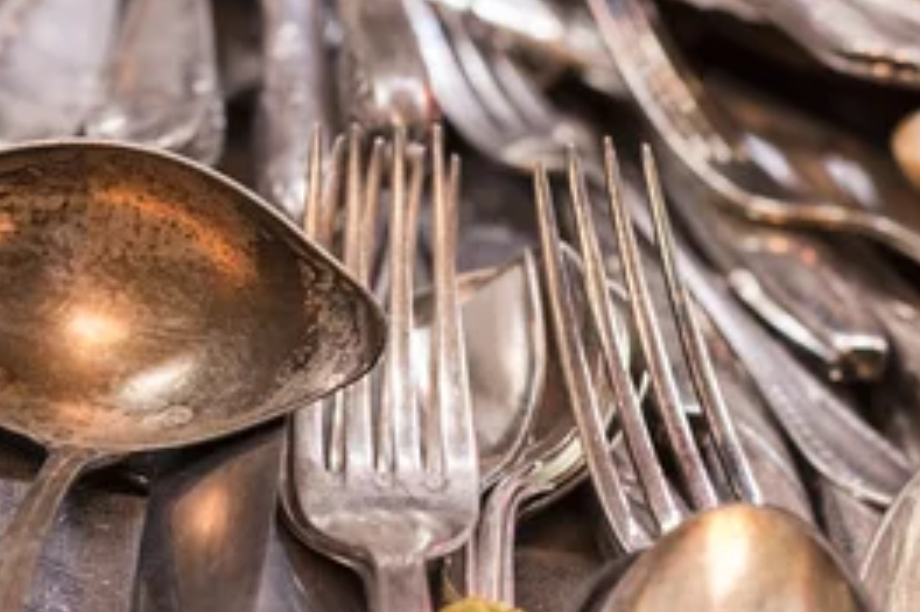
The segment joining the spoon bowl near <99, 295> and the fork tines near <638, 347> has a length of 9.5 centimeters.
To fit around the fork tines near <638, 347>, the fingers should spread 2.3 centimeters.
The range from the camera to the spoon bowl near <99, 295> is 40.0 centimeters.
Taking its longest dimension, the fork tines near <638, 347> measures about 6.2 centimeters.
